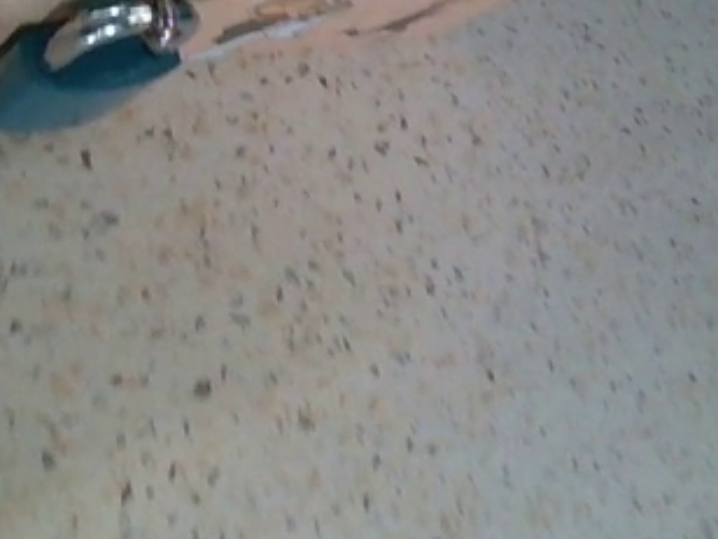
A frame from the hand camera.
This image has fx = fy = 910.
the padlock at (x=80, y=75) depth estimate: 12.8cm
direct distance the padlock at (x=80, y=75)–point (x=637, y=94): 19.9cm
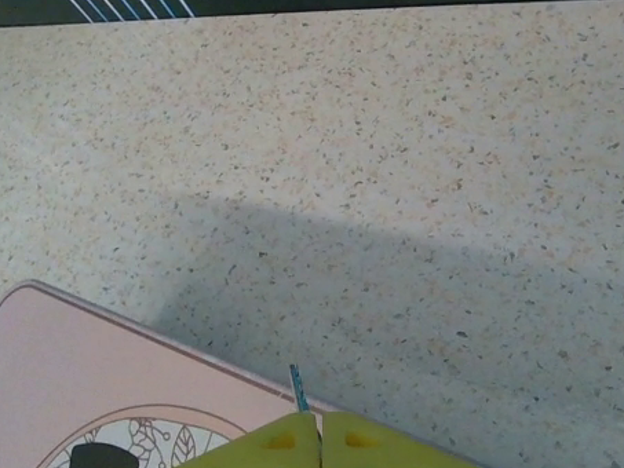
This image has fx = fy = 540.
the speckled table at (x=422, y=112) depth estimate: 28.4cm
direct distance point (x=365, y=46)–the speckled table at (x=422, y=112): 6.4cm
